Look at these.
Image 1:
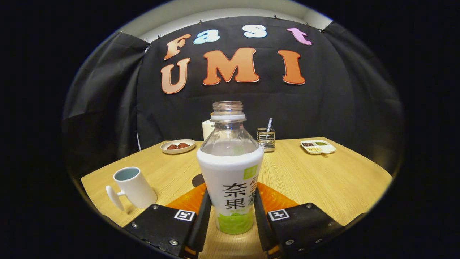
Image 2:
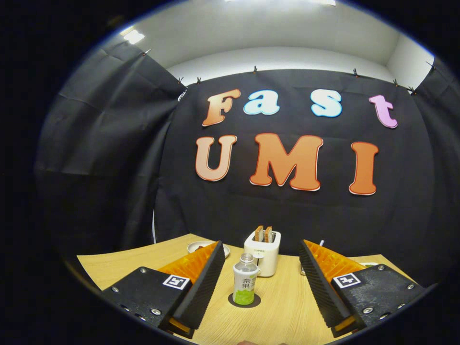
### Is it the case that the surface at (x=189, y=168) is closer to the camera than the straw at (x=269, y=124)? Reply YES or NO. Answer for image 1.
YES.

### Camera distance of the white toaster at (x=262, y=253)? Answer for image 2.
414 millimeters.

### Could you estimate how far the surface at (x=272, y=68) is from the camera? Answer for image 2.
1028 millimeters.

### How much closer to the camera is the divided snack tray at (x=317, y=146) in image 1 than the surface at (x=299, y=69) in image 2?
436 millimeters.

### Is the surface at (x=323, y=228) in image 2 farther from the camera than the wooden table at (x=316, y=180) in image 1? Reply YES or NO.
YES.

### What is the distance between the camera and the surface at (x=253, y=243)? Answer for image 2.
443 millimeters.

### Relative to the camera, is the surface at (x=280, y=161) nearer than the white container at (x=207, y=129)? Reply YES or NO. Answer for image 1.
YES.

